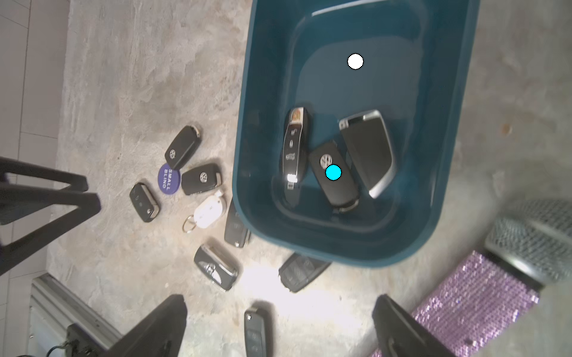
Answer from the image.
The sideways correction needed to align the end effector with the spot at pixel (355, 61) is 81 mm to the right.
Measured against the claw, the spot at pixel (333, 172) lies right.
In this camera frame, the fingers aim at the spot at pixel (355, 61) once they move up.
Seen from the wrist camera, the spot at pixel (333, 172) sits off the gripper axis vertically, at 7 mm up.
